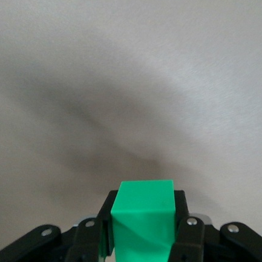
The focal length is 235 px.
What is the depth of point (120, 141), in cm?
19.5
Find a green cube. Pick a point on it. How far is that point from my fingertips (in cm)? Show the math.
Where the fingertips would meet: at (146, 203), depth ≈ 16.4 cm
Green cube: at (143, 222), depth ≈ 12.8 cm
Forward = object depth - fingertip depth = 12.8 - 16.4 = -3.6 cm
Right of the fingertips ≈ 0.1 cm
Down from the fingertips ≈ -0.2 cm
Distance = √(forward² + right² + down²) = √((-3.6)² + 0.1² + (-0.2)²) = 3.6 cm
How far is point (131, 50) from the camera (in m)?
0.186
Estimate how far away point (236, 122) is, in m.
0.194
